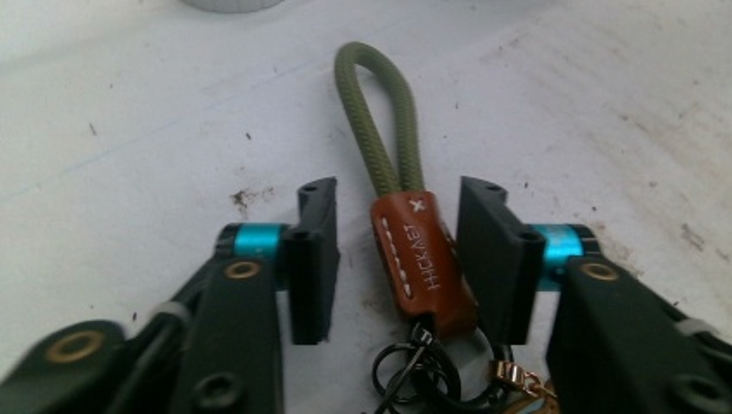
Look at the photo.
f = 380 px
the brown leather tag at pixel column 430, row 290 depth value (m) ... 0.09
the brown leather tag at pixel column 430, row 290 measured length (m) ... 0.04
